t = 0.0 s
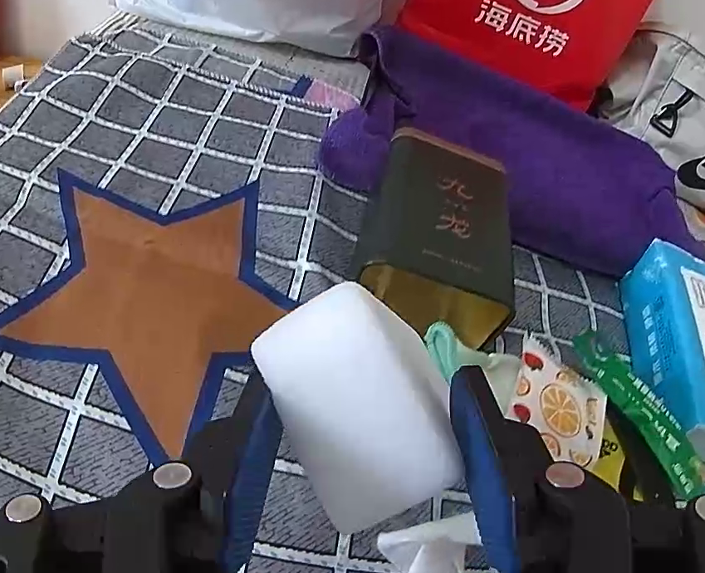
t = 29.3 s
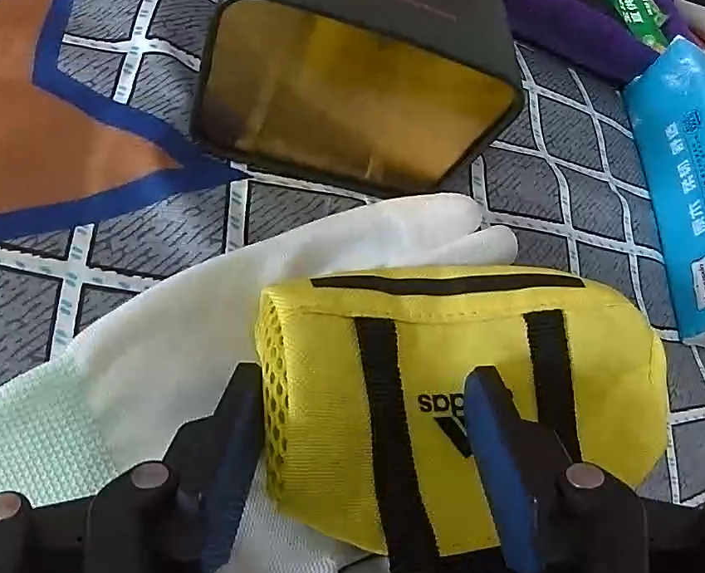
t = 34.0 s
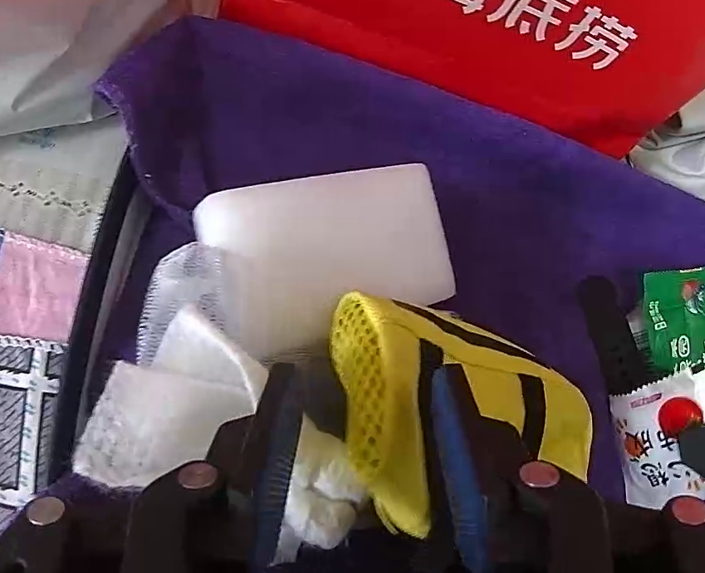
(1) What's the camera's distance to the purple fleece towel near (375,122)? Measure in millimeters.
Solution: 206 millimetres
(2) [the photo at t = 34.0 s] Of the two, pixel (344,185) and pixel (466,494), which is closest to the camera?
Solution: pixel (466,494)
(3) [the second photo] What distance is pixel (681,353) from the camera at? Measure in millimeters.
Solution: 198 millimetres
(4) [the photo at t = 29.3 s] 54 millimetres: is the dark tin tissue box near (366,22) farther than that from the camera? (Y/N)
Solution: Y
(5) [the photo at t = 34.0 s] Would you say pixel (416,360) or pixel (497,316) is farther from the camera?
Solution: pixel (497,316)
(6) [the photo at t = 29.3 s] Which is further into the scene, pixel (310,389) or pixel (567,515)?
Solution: pixel (310,389)
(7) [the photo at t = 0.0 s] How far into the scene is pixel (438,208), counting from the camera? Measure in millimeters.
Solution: 266 millimetres
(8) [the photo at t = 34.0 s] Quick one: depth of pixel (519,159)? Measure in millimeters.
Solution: 226 millimetres
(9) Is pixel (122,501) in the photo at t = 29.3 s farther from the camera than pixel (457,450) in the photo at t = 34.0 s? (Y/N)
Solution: N
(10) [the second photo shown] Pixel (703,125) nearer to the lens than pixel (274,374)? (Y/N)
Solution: N
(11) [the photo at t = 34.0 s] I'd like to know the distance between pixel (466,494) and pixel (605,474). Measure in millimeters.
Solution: 168 millimetres
